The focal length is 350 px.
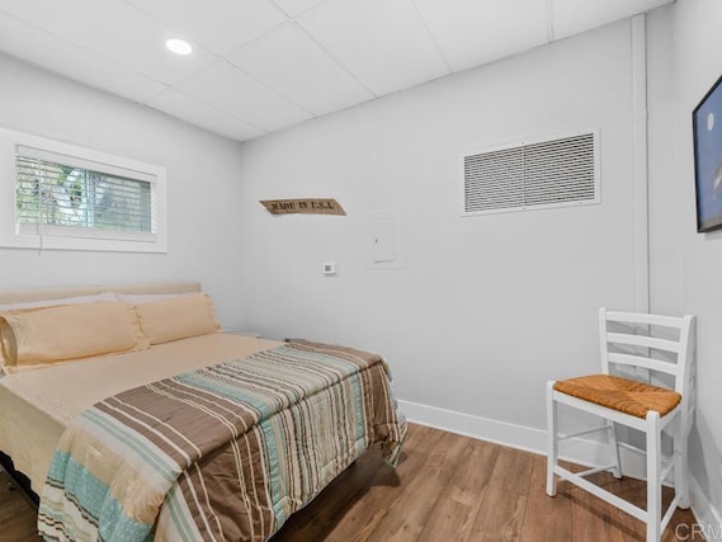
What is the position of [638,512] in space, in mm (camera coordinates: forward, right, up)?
(1522, 1159, -1009)

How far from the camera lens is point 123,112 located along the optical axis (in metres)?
2.72

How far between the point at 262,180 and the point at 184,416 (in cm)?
276

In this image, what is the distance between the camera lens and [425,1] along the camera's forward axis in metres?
1.86

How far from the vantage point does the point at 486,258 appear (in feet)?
8.06

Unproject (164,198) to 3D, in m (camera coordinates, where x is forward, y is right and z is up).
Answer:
(2.98, -1.71, 0.63)

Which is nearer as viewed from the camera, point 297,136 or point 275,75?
point 275,75

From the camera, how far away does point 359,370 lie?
1963mm

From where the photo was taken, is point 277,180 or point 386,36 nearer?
point 386,36

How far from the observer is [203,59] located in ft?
7.39

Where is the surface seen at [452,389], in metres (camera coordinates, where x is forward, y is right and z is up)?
(2.61, 0.67, -0.87)

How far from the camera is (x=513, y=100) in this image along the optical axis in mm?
2362

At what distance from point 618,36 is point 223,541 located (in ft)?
10.0

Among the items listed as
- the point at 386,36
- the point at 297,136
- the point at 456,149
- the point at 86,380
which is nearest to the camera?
the point at 86,380

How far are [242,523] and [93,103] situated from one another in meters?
2.98

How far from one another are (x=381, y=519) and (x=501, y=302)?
1.49 m

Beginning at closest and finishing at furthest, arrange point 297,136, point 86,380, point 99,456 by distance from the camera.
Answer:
point 99,456 → point 86,380 → point 297,136

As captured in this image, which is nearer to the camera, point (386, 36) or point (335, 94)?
point (386, 36)

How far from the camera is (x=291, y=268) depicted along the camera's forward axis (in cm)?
340

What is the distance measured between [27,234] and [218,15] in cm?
186

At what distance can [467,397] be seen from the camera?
8.38 feet

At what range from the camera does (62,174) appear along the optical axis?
95.0 inches

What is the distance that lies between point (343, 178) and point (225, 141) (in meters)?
1.43
